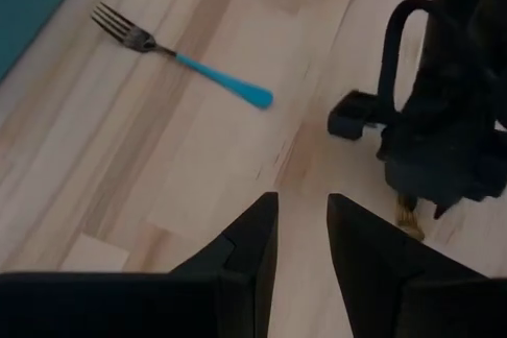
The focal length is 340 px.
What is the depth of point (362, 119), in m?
0.274
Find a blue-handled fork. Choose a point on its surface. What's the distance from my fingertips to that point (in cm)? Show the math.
Where the fingertips would meet: pixel (308, 212), depth ≈ 11.0 cm
Blue-handled fork: pixel (135, 39), depth ≈ 30.8 cm
Forward = object depth − fingertip depth = 30.8 − 11.0 = 19.8 cm
Right of the fingertips ≈ -14.1 cm
Down from the fingertips ≈ -12.4 cm
Total distance = √(forward² + right² + down²) = √(19.8² + (-14.1)² + (-12.4)²) = 27.3 cm
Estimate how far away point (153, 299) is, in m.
0.034
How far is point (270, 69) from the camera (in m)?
0.331
